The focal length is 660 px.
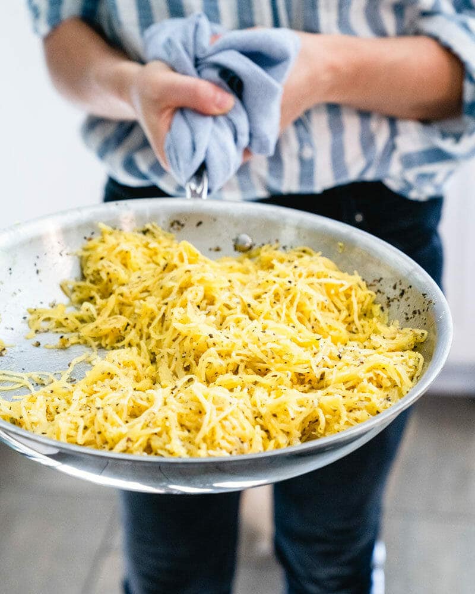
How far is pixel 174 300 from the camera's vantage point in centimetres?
65

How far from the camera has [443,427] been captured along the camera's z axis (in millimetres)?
1613

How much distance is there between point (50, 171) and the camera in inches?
62.7

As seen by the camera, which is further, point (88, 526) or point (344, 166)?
point (88, 526)

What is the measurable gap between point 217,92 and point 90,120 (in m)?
0.33

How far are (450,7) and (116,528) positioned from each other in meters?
1.12

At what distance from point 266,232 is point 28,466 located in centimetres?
100

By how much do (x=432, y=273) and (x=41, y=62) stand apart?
1079 millimetres

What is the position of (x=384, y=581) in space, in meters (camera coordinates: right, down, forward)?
(0.28, 0.54, 1.25)

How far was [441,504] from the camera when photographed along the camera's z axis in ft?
4.63

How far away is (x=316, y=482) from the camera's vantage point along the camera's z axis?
92cm

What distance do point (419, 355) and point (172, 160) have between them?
0.33 m

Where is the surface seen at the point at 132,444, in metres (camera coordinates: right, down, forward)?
(-0.08, 0.11, 0.48)

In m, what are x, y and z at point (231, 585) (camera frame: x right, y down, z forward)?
(-0.01, 0.48, 1.09)

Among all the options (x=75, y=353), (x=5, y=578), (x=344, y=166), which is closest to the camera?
(x=75, y=353)

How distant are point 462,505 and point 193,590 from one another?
0.67 metres

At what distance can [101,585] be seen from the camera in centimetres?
125

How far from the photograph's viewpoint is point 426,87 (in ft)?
2.88

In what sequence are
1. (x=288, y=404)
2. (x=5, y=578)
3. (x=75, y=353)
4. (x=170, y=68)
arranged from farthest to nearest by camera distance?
(x=5, y=578) > (x=170, y=68) > (x=75, y=353) > (x=288, y=404)

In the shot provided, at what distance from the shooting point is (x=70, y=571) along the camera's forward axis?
127 centimetres

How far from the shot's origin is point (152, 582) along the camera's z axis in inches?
38.7

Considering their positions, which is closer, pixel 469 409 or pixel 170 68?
pixel 170 68

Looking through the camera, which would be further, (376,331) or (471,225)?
(471,225)
